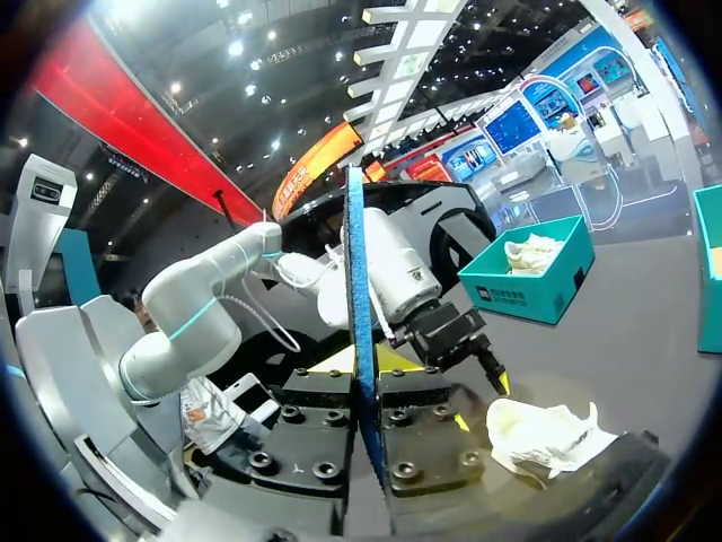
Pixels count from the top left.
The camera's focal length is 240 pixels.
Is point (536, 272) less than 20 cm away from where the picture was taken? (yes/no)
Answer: No.
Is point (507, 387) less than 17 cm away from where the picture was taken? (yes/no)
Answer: No.
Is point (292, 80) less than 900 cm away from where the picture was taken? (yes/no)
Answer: Yes.
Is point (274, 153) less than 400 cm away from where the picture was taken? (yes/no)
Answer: No.
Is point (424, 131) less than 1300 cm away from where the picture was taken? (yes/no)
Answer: Yes.
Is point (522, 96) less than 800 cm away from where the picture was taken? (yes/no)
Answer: Yes.
